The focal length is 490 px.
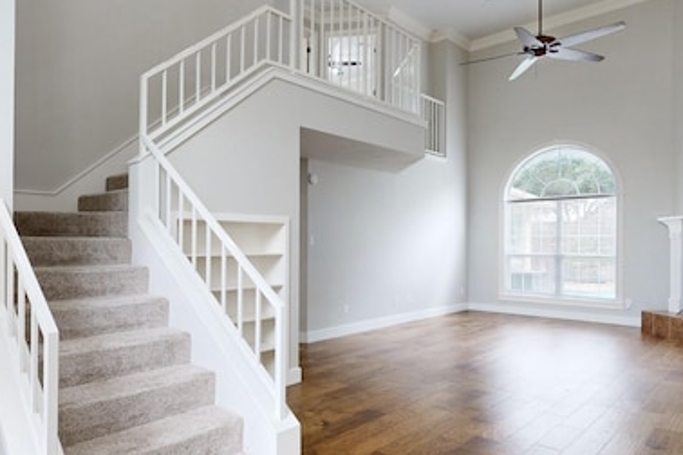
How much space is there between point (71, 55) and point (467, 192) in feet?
22.7

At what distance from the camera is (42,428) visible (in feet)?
4.88

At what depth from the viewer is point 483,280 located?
8.86 m

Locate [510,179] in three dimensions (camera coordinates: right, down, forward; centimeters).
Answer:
(265, -76, 870)

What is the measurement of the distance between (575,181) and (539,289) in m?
1.75

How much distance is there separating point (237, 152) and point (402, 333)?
383cm

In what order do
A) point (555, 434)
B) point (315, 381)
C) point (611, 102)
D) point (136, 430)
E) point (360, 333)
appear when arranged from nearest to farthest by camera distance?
point (136, 430) < point (555, 434) < point (315, 381) < point (360, 333) < point (611, 102)

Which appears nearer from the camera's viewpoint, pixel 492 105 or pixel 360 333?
pixel 360 333

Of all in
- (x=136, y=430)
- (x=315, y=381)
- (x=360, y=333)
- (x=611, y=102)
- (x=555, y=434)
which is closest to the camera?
(x=136, y=430)

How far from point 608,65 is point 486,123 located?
176 centimetres

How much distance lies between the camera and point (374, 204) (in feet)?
22.7

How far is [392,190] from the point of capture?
722 cm

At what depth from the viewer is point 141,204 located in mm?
2959

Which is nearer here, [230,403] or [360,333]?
[230,403]

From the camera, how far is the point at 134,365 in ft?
7.53

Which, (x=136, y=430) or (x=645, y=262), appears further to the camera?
(x=645, y=262)

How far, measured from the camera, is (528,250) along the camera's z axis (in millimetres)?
8553

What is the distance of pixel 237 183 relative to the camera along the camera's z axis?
3.59 m

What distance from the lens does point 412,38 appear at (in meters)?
5.97

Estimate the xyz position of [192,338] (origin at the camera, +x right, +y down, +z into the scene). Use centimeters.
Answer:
(-83, 62, 254)

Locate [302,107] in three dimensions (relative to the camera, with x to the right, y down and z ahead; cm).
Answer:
(-37, -101, 418)

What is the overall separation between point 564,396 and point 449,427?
4.20ft

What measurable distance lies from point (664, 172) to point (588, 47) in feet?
6.97
